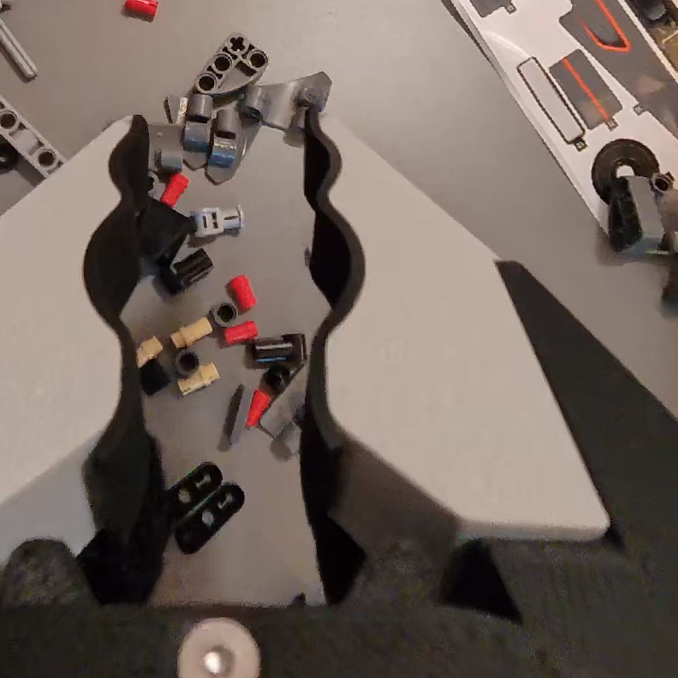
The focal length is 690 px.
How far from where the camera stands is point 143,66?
197 millimetres

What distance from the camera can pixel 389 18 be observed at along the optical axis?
0.22m

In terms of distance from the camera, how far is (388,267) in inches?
3.72

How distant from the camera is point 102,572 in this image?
0.20 metres

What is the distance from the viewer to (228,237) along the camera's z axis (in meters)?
0.21

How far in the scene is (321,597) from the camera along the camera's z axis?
22.4cm

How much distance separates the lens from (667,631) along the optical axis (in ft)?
0.22

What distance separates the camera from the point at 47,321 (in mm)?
80
